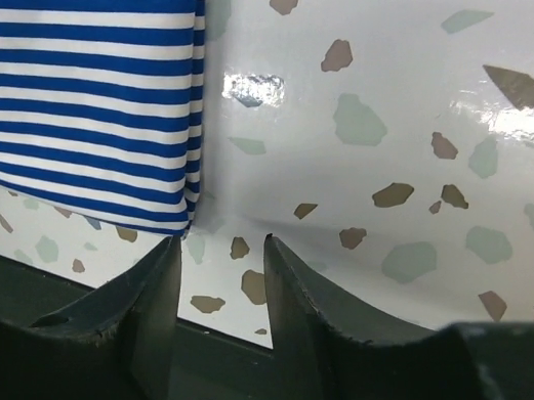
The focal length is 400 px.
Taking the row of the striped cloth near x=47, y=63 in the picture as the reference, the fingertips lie below it.
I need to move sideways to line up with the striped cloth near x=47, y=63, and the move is 69 millimeters to the left.
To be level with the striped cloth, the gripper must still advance 60 millimeters.
